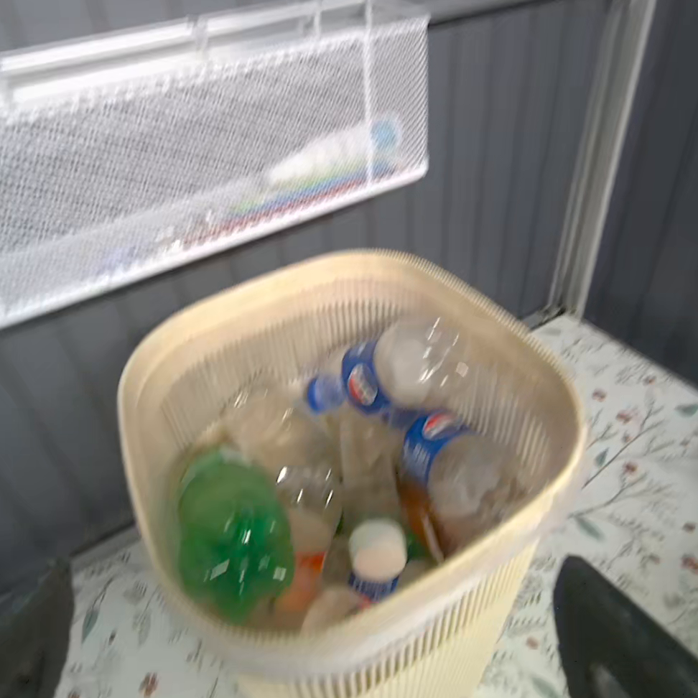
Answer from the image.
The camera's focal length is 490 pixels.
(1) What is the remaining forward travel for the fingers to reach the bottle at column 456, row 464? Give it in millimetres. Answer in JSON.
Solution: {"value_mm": 183}
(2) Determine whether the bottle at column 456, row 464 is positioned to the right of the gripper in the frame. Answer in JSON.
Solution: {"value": true}
